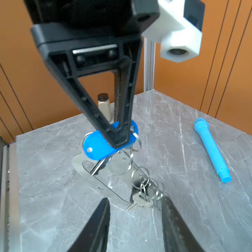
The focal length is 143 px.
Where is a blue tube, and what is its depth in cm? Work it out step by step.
Location: (212, 149)
Endpoints: (197, 118), (229, 181)
Apparent size = √((229 − 197)² + (181 − 118)²) = 71 px
Real size ≈ 22.0 cm
Depth = focal length × real size / apparent size = 143 × 22.0 / 71 = 44.3 cm
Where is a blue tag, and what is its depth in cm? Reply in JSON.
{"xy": [99, 145], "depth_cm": 11.7}
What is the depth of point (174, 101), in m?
0.746
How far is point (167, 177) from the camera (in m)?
0.389
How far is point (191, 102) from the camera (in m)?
0.686
